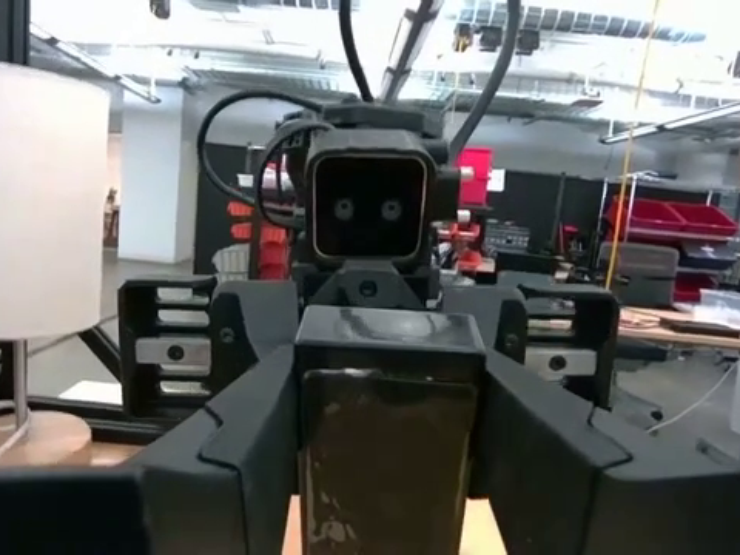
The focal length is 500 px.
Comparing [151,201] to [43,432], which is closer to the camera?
[43,432]

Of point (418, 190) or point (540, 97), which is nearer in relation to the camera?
point (418, 190)

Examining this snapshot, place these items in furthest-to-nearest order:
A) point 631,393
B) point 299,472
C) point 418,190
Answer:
point 631,393, point 418,190, point 299,472

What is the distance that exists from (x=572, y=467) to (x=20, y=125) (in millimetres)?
527

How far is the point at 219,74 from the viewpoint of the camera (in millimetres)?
5090

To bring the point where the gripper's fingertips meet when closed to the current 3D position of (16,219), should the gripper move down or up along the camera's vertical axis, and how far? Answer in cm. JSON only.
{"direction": "up", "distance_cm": 7.3}

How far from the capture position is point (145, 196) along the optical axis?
5.150 meters

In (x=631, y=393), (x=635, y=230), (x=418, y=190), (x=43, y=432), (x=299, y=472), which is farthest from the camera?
(x=635, y=230)

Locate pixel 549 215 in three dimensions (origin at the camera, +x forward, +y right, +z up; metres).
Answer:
(5.143, 1.782, 0.625)

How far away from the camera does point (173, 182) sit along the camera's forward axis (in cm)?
513.9

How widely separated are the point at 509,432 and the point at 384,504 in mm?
29

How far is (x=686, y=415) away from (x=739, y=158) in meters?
3.273

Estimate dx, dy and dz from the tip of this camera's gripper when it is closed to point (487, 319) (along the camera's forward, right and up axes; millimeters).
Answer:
(53, 36, 5)

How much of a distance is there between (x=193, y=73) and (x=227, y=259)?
9.765ft

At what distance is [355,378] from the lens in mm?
84

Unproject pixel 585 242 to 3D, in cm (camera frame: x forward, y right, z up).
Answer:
(504.3, 208.7, 33.8)

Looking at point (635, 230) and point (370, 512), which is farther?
point (635, 230)

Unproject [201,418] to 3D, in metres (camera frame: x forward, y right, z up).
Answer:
(0.069, -0.024, -0.020)

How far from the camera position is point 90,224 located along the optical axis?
0.496 m

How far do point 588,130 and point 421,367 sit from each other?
5.834 meters

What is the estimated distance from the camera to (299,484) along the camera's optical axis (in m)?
0.092

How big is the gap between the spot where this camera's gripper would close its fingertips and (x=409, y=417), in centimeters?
2.4

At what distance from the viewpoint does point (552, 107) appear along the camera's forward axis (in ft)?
16.677

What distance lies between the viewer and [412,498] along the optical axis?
0.304 ft

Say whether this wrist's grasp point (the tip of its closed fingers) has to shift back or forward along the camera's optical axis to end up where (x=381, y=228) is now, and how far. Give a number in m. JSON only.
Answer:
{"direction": "forward", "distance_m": 0.083}

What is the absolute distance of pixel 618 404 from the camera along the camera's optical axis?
3403 mm

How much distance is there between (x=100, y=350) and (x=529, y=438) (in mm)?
630
